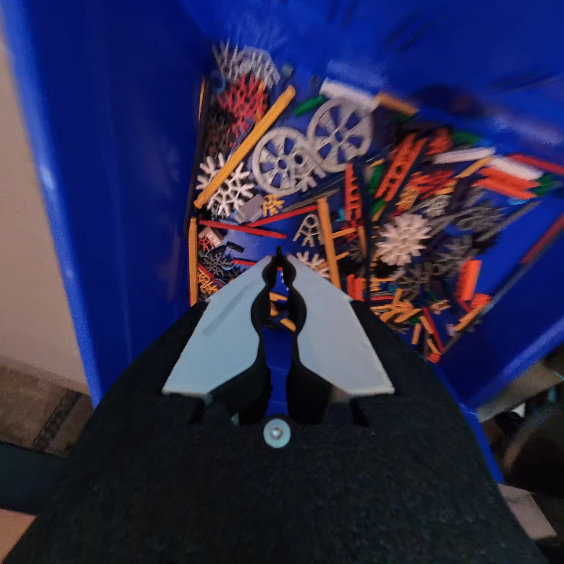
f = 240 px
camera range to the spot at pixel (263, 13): 9 cm
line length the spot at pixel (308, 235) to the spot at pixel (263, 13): 11 cm
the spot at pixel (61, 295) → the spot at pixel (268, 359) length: 20 cm
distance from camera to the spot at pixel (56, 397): 151 cm
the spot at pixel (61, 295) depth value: 22 cm
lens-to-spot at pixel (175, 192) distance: 14 cm
